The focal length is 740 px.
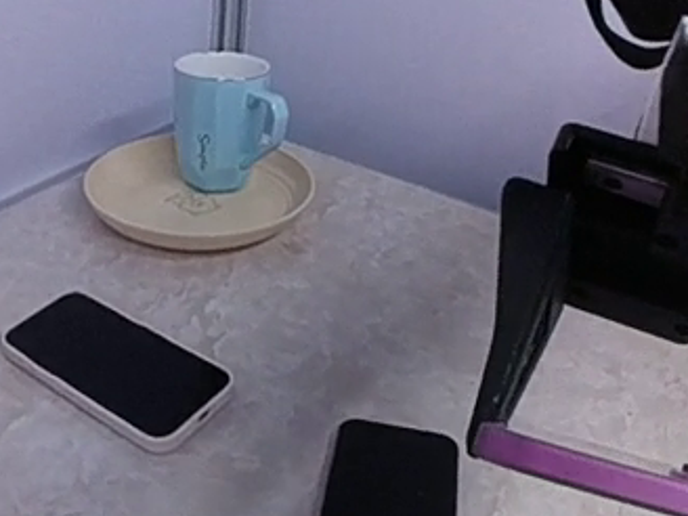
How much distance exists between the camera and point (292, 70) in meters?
0.85

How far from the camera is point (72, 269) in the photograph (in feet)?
1.76

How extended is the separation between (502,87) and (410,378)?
37.1 centimetres

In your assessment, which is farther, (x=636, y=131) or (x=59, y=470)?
(x=636, y=131)

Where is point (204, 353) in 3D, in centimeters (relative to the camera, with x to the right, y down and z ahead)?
(-9.1, 6.2, 47.4)

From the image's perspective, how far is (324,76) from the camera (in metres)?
0.83

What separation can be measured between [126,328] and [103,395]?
0.06m

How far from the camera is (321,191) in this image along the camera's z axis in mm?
691

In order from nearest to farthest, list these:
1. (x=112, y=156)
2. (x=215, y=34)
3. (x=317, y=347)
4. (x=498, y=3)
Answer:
1. (x=317, y=347)
2. (x=112, y=156)
3. (x=498, y=3)
4. (x=215, y=34)

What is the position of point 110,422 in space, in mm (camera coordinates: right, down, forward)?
(-135, 94, 405)

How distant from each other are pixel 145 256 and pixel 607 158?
1.373ft

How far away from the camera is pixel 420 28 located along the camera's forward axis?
2.441ft

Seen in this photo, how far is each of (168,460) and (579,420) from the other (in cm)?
25.8

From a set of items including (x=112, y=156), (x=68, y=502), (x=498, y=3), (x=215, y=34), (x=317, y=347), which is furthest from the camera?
(x=215, y=34)

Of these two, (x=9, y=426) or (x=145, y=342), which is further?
(x=145, y=342)

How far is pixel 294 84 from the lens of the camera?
85.7 cm

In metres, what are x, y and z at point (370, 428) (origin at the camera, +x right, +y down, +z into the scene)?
(0.015, 0.099, 0.421)

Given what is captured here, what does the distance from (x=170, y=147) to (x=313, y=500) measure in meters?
0.41

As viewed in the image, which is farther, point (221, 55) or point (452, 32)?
point (452, 32)

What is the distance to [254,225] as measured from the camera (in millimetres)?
570

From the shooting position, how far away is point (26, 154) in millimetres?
657

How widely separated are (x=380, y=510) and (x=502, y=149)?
47.9 cm

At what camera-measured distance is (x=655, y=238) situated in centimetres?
21.1
